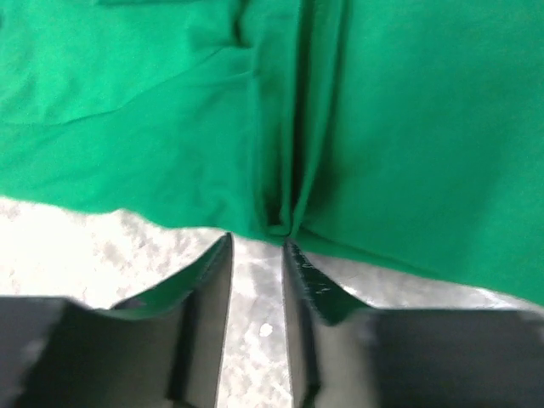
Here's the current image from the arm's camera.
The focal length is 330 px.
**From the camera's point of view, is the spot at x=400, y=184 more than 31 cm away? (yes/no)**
no

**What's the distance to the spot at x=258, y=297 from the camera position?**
19.4 cm

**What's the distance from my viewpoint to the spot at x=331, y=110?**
15.7 cm

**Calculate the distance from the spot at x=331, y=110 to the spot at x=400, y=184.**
4.7 cm

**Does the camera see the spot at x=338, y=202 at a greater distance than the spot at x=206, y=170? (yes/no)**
no

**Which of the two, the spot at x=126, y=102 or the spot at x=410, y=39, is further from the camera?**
the spot at x=126, y=102

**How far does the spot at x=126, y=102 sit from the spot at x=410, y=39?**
16.0 cm

